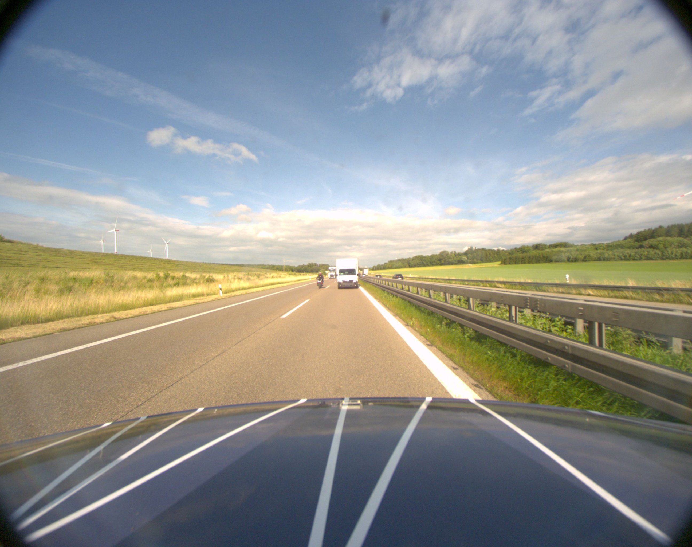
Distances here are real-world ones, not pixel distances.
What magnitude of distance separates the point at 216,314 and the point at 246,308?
183 cm

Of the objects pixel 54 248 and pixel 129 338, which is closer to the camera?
pixel 129 338

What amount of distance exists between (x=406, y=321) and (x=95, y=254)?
81.6 metres

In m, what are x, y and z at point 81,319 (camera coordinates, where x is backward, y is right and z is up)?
(-11.21, -12.26, -1.99)

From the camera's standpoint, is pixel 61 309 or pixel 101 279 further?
pixel 101 279

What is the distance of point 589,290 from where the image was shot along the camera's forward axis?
16.2 meters

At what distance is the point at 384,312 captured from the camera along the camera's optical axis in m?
10.1

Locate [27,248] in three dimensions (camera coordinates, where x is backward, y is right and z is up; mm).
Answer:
(-47194, -62196, 5383)

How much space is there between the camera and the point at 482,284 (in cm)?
2878

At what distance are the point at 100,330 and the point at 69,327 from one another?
6.47 feet

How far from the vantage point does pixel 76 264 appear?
128 feet

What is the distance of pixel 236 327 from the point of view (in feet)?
26.0

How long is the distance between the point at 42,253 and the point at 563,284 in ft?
246

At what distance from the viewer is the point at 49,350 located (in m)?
6.17

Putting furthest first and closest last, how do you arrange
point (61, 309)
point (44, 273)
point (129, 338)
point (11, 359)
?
point (44, 273), point (61, 309), point (129, 338), point (11, 359)

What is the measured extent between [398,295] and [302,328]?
4912 mm

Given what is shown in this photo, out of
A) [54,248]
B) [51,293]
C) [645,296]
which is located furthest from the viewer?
[54,248]

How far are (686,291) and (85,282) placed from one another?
44507 mm

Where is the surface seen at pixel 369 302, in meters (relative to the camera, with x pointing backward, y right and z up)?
(-13.47, 1.25, -1.46)

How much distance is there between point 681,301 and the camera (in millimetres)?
11533

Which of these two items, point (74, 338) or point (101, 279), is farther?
point (101, 279)

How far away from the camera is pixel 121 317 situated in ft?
36.3

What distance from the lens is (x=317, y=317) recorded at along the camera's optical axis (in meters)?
9.27
